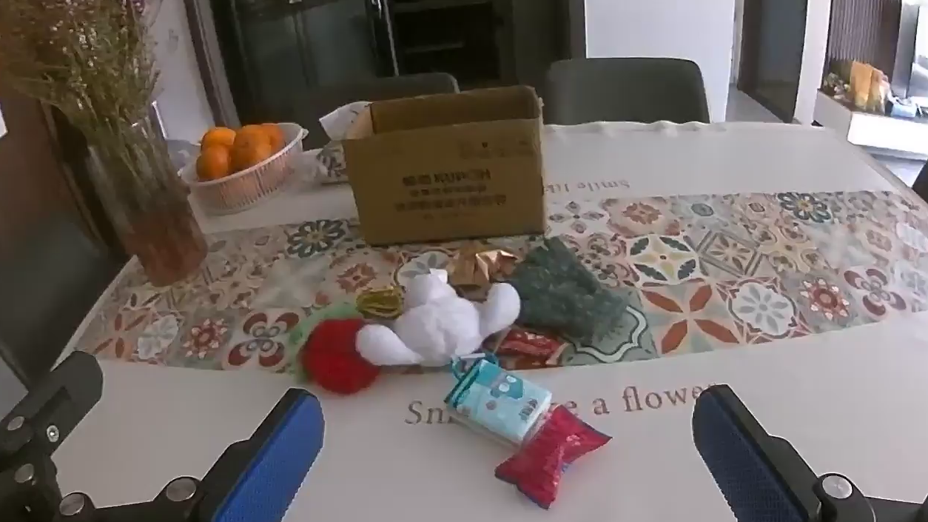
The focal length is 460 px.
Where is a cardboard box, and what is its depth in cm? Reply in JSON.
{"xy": [439, 165], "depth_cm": 50.9}
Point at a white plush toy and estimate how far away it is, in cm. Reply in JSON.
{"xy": [439, 326], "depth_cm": 38.9}
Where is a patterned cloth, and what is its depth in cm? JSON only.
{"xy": [707, 272], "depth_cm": 48.9}
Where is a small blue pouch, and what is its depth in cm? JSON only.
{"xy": [489, 399], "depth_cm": 34.7}
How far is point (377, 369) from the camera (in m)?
0.40
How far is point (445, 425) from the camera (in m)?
0.36
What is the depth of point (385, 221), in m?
0.55
